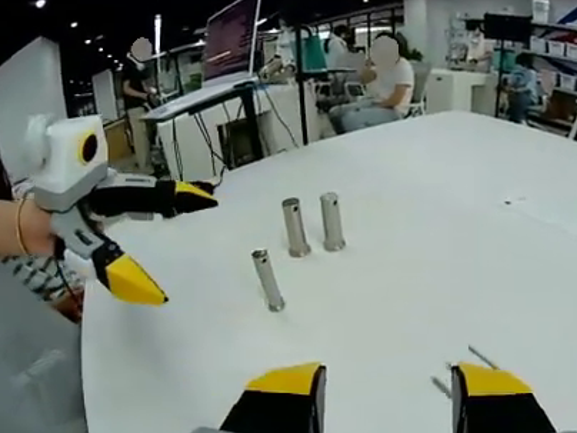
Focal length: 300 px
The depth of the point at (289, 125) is 2.19m.
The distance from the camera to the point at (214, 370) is 0.23m.
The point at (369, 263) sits 0.31m from the camera.
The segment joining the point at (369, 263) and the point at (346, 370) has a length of 0.13m.
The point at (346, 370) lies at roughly 0.20m from the camera.
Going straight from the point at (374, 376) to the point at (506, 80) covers 4.22m.
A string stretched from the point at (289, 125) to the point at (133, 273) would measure 2.13m.
